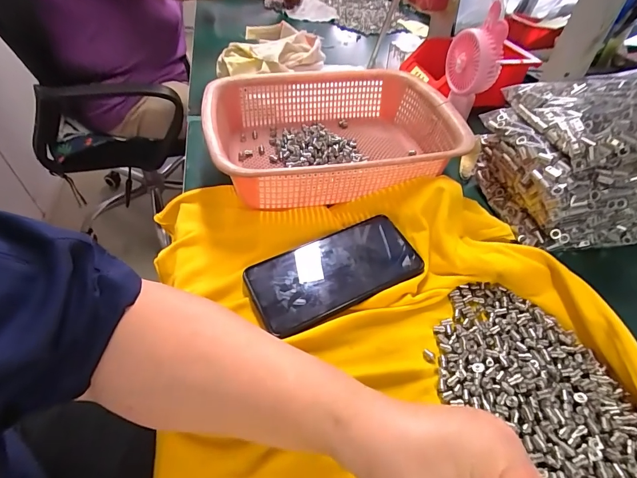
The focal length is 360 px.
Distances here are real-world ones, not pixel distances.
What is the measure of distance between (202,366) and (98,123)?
1034 mm

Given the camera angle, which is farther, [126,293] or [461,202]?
[461,202]

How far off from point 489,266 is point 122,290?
307 millimetres

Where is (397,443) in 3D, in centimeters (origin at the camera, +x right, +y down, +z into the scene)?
(3.7, 9.7, 17.3)

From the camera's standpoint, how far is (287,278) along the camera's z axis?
0.337m

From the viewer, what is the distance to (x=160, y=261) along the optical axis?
36.6cm

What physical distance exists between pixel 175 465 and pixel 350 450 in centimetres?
13.1

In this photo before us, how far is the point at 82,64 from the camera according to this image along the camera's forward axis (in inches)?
36.43

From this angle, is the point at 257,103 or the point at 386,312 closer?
the point at 386,312

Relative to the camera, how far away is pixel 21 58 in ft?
2.727

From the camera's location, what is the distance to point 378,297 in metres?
0.333

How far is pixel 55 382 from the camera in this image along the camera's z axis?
0.232 m

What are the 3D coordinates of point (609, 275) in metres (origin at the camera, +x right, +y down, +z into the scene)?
(0.368, 0.047, 0.460)

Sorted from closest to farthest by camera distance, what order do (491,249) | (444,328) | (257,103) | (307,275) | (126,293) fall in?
(126,293), (444,328), (491,249), (257,103), (307,275)

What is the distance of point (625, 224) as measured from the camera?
403 millimetres

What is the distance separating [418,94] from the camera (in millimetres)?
494

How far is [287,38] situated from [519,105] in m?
0.421

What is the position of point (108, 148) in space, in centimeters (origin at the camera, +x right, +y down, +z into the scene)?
(-59.5, -25.7, 103.0)

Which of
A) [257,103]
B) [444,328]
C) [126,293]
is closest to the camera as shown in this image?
[126,293]

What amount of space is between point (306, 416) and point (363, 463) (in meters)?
0.036

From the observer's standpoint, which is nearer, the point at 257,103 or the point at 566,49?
the point at 566,49

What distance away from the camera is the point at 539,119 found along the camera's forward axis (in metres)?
0.368

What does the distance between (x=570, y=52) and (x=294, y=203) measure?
1.095 feet
